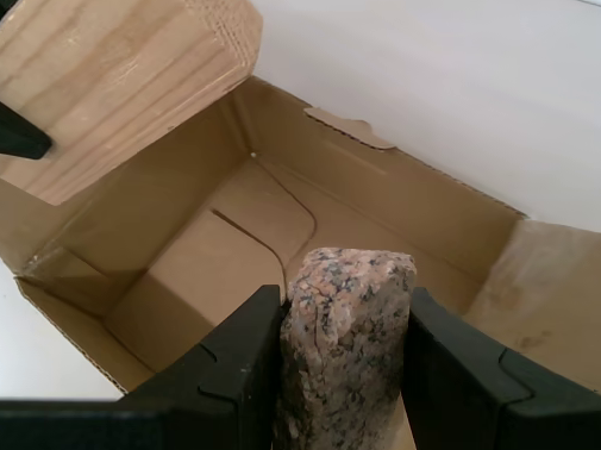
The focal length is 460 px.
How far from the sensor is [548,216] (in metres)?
0.355

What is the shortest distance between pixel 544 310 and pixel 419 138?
237mm

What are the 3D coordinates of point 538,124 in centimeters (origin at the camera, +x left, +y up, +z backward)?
(-20.2, 8.5, -39.2)

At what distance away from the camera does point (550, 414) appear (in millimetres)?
50

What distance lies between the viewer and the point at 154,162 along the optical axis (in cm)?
32.6

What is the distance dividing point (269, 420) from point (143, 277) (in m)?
0.313

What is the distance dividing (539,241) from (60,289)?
0.292 metres

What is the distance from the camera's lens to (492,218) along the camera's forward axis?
10.55 inches

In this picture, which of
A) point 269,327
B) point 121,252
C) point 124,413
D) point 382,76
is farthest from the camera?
point 382,76

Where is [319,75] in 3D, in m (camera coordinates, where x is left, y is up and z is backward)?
(-0.019, 0.145, -0.450)

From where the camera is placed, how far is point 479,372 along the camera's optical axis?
6.6cm

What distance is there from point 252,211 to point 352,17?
0.242 m

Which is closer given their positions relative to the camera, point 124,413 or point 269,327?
point 124,413

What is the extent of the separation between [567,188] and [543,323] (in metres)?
0.216

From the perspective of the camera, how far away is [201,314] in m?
0.353

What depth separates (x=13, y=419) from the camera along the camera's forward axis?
0.114 ft

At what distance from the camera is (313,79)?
44.8cm

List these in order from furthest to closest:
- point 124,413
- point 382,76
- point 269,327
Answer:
point 382,76 > point 269,327 > point 124,413

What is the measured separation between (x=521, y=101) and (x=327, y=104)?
0.171 meters

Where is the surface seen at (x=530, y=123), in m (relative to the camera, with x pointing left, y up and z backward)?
(-0.196, 0.087, -0.394)

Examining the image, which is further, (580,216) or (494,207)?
(580,216)

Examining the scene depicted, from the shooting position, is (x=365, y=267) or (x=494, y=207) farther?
(x=494, y=207)

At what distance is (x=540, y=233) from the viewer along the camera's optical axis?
8.90 inches
